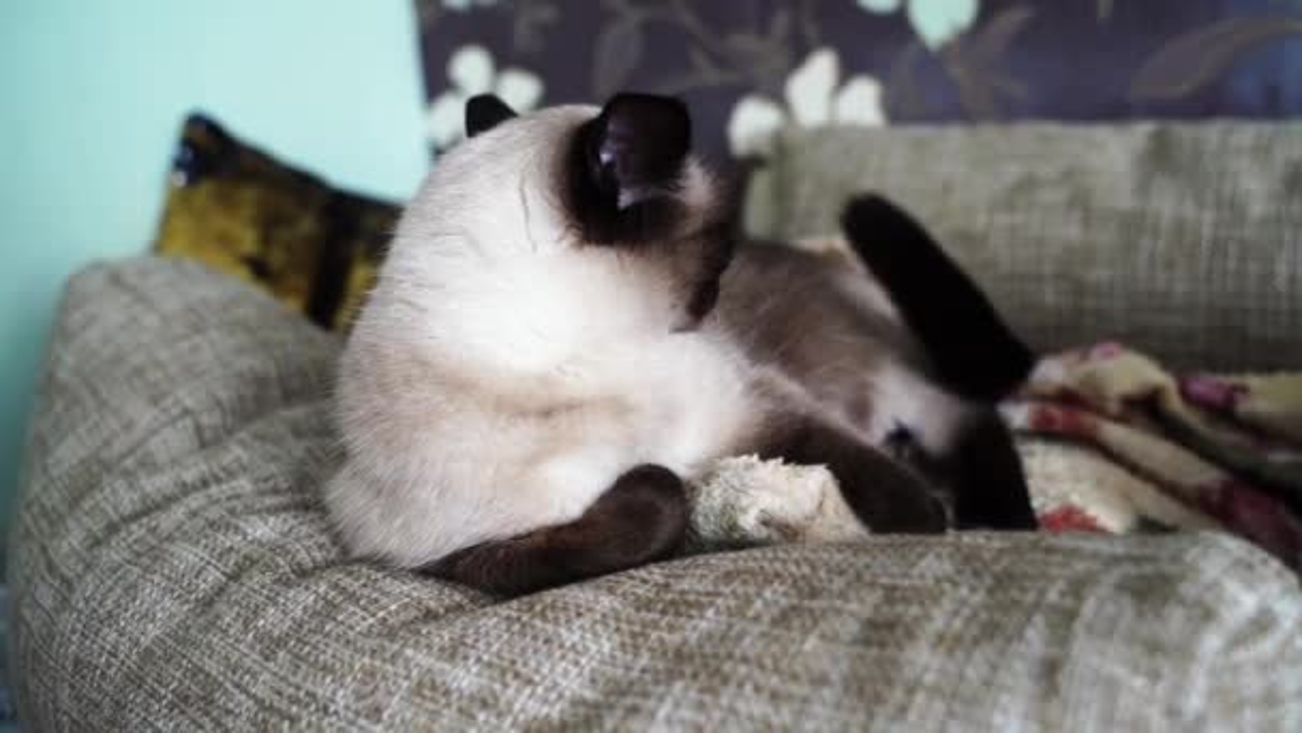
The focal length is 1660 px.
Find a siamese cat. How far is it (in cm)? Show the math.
Pixel: (647, 358)
Endpoints: (345, 352), (1026, 365)
Size in pixels = √((1026 - 345)² + (365 - 352)²) = 681 px
Physical size ≈ 32.4 cm
Distance = focal length · physical size / size in pixels = 1660 · 32.4 / 681 = 79.0 cm
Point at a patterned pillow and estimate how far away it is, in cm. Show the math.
Pixel: (273, 223)
Endpoints: (172, 170), (373, 279)
Size in pixels = √((373 - 172)² + (279 - 170)²) = 229 px
Physical size ≈ 18.4 cm
Distance = focal length · physical size / size in pixels = 1660 · 18.4 / 229 = 133.4 cm
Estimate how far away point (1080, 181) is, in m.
1.148
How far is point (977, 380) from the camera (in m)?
1.012
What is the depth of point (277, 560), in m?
0.779
